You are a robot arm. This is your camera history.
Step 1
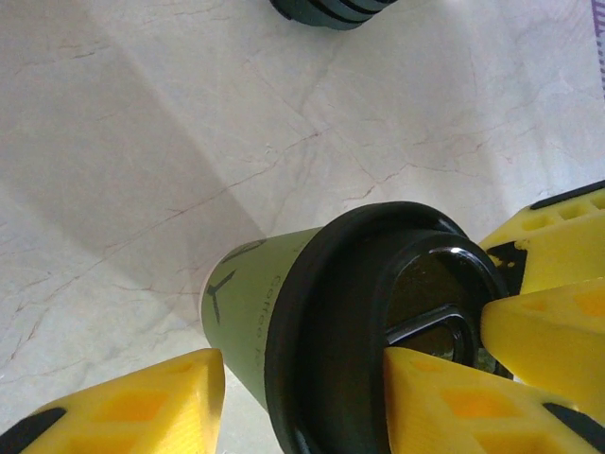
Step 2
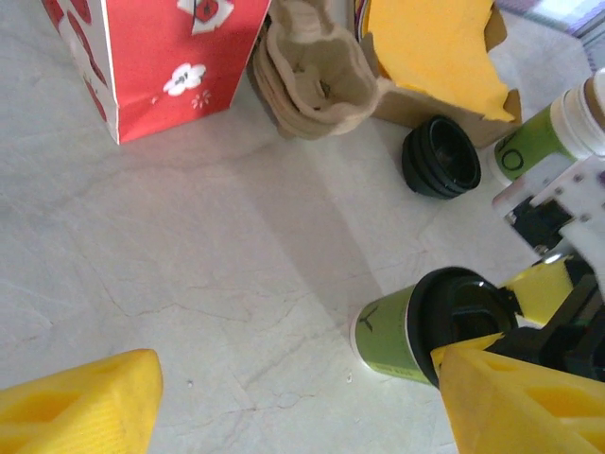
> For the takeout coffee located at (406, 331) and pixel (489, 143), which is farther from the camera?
Pixel (489, 143)
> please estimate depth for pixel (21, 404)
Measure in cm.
Around 6.7 centimetres
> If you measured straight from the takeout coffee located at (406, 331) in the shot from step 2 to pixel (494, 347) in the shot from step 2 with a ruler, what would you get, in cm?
Around 7.3 centimetres
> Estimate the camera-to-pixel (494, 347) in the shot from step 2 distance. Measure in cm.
Around 17.6 centimetres
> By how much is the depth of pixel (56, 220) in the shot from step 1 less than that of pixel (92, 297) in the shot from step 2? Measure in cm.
11.4 centimetres
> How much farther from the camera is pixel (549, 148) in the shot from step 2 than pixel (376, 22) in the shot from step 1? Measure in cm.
15.2 centimetres
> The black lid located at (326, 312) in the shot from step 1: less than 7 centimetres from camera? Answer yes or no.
No
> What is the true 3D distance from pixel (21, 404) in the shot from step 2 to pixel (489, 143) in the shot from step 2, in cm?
Around 52.3 centimetres
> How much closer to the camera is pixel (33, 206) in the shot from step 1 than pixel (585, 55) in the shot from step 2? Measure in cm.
54.8 centimetres
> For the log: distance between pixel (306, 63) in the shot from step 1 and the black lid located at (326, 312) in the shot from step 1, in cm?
Around 18.2 centimetres
